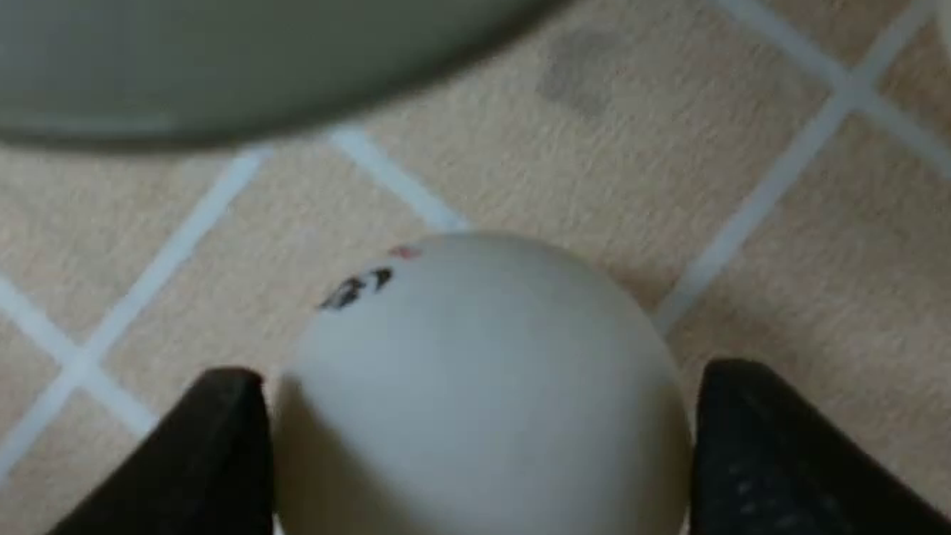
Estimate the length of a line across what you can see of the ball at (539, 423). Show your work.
Actual span ~ 3.6 cm
Edge pixels: (276, 423), (688, 423)
Span in pixels = 688 - 276 = 412 px
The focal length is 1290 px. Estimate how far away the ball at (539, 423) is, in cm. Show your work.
Depth = focal length * actual span / span in pixels = 1290 * 3.6 / 412 = 11.3 cm
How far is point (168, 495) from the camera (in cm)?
9.2
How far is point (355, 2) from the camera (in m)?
0.056
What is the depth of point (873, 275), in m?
0.142
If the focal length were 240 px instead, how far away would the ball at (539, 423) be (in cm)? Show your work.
Depth = focal length * actual span / span in pixels = 240 * 3.6 / 412 = 2.1 cm
